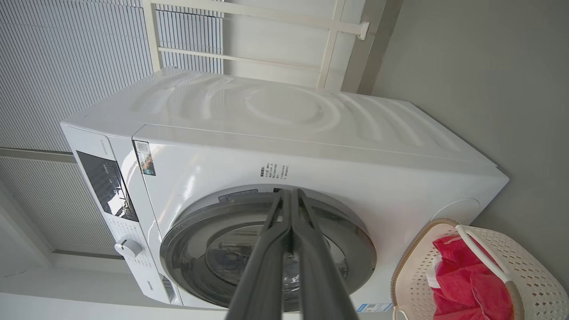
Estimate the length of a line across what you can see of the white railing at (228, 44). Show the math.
True size ≈ 88.3 cm
Opposite edges: (149, 44), (334, 44)
Size in pixels = 334 − 149 = 185 px
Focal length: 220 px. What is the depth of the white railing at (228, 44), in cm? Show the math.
Distance from the camera = focal length × true size ÷ size in pixels = 220 × 88.3 ÷ 185 = 105.0 cm
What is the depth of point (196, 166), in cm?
38.5
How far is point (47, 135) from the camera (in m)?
1.367
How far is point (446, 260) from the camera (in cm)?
43.5
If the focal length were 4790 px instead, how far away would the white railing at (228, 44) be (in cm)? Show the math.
Distance from the camera = focal length × true size ÷ size in pixels = 4790 × 88.3 ÷ 185 = 2286.3 cm
